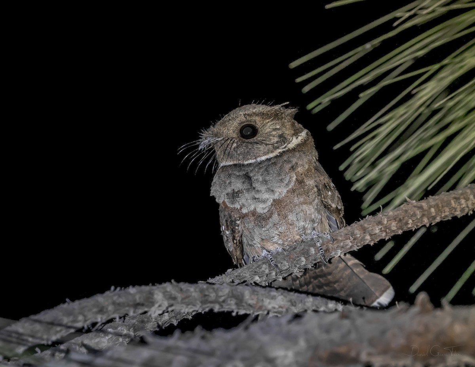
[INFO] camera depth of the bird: 12.5 inches
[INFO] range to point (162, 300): 5.9 inches
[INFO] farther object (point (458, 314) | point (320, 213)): Point (320, 213)
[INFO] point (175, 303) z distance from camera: 6.0 inches
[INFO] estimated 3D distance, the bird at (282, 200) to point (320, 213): 1.3 inches
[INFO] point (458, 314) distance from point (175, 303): 3.2 inches
